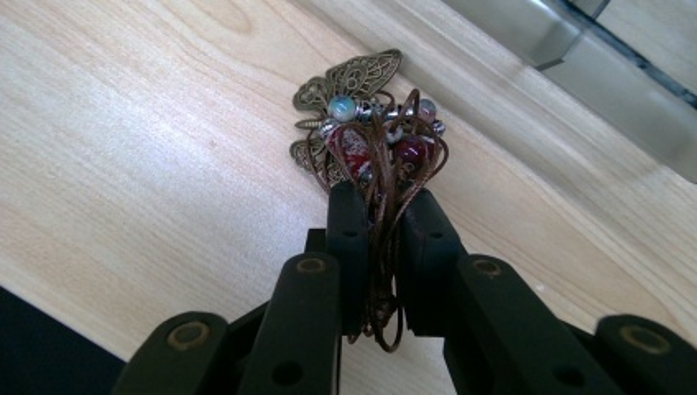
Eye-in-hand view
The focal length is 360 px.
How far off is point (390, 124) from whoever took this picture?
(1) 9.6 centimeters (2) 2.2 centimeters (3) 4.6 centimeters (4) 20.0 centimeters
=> 1
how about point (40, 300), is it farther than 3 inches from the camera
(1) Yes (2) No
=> 1
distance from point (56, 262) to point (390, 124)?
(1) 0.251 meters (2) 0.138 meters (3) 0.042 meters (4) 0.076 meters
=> 2
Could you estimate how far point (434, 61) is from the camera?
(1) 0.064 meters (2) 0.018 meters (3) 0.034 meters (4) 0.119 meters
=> 4
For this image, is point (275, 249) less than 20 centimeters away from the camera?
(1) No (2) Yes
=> 2
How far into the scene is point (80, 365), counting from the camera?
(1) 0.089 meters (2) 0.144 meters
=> 2
